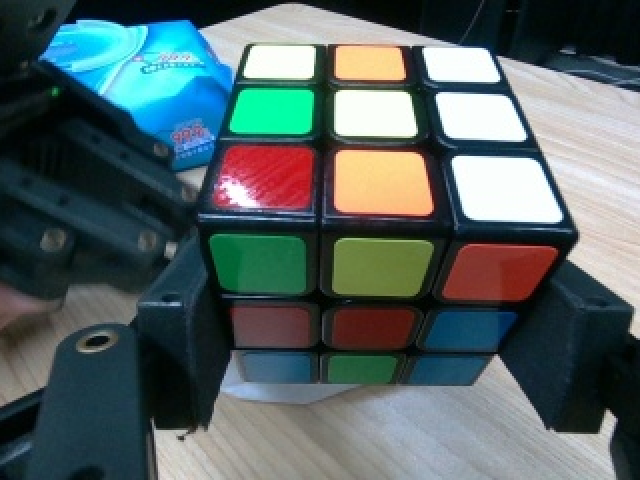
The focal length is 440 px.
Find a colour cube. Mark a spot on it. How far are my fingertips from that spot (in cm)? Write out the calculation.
Where the fingertips would meet: at (351, 265), depth ≈ 11.2 cm
Colour cube: at (387, 225), depth ≈ 6.4 cm
Forward = object depth − fingertip depth = 6.4 − 11.2 = -4.8 cm
Right of the fingertips ≈ 0.1 cm
Down from the fingertips ≈ -0.9 cm
Distance = √(forward² + right² + down²) = √((-4.8)² + 0.1² + (-0.9)²) = 4.9 cm
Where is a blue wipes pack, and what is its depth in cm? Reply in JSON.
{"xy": [149, 65], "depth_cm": 26.8}
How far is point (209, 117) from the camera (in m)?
0.281
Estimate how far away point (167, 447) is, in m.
0.163
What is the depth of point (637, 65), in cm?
172.0
